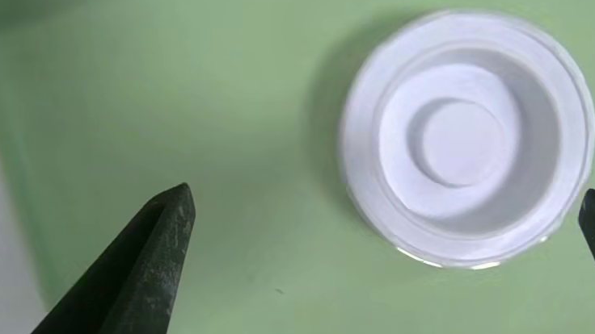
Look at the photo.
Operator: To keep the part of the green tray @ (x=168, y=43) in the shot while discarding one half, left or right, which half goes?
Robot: right
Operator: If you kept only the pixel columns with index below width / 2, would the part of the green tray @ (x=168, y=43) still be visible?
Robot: yes
